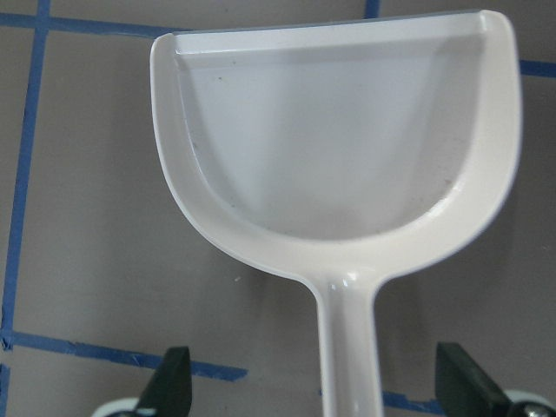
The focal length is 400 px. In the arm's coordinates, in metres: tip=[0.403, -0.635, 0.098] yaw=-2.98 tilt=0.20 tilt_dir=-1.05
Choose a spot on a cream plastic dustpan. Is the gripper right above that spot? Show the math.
Cream plastic dustpan: at (340, 154)
Where the gripper would land: (310, 308)
Error right in the image ~ 0.022 m
Error up in the image ~ 0.099 m
Image right, in the arm's axes = (cos(yaw), sin(yaw)) = (cos(-2.98), sin(-2.98)) = (-0.987, -0.161)
Image up, in the arm's axes = (-sin(yaw), cos(yaw)) = (0.161, -0.987)
Move = error right * image right + error up * image up = 0.022 * (-0.987, -0.161) + 0.099 * (0.161, -0.987) = (-0.006, -0.101) m
Target = tip + move = (0.403, -0.635) + (-0.006, -0.101) = (0.397, -0.736) m
Length of the move = sqrt((-0.006)**2 + (-0.101)**2) = 0.101 m
Lined up (within 0.02 m)? 0.101 >= 0.02, so no
